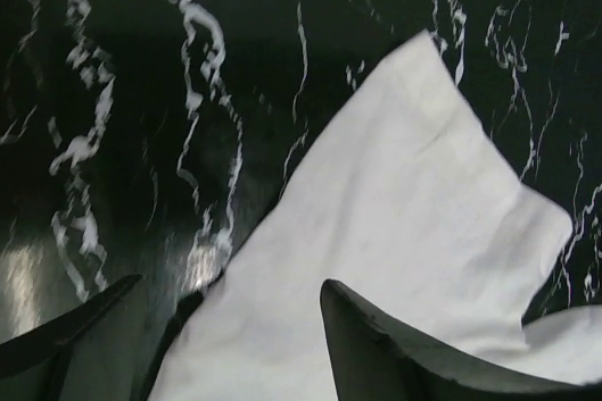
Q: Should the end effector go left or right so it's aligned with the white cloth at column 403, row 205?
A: right
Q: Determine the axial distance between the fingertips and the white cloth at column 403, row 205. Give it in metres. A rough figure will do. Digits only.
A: 0.09
